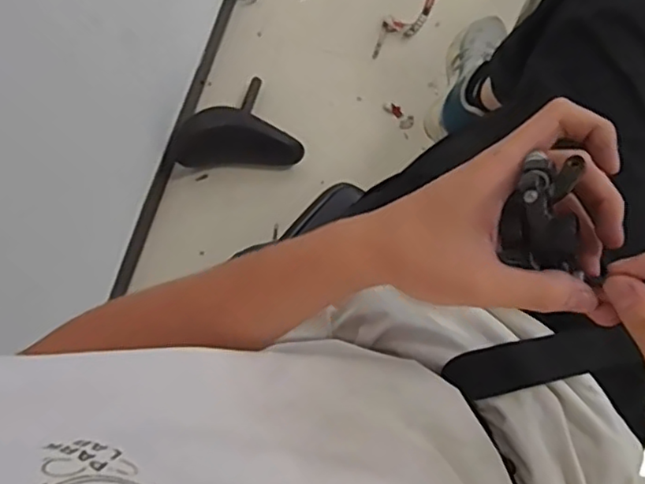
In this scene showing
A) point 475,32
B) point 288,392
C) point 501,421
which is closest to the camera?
point 288,392

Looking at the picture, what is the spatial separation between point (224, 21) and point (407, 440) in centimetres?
113.7

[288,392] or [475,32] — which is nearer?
[288,392]

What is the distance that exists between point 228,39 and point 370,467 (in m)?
1.137

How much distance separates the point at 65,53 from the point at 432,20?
0.744m

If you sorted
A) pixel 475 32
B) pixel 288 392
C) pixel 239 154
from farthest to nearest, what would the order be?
pixel 239 154
pixel 475 32
pixel 288 392

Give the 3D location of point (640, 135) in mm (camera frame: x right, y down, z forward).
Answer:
(270, -90, 503)

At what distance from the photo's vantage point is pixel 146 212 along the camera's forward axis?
3.740ft

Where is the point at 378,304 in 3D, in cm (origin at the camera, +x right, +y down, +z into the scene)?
(3.9, 4.2, 41.9)

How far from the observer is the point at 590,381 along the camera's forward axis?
1.420 ft

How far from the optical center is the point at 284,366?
362mm

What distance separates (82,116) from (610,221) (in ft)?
2.904

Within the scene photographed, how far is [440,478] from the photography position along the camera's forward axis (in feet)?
1.118

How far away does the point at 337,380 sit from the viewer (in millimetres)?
367

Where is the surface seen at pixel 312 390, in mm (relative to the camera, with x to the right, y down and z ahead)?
(-5, 84, 357)

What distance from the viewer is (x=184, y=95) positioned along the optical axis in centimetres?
118.2

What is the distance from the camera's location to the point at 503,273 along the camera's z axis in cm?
29.1

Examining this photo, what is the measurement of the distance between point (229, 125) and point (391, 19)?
0.453m

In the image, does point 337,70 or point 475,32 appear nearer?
point 475,32

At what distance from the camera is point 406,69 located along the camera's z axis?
4.184ft

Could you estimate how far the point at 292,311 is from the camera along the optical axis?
0.344m

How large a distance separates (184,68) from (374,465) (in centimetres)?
97.9

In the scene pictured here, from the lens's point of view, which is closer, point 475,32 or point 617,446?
point 617,446
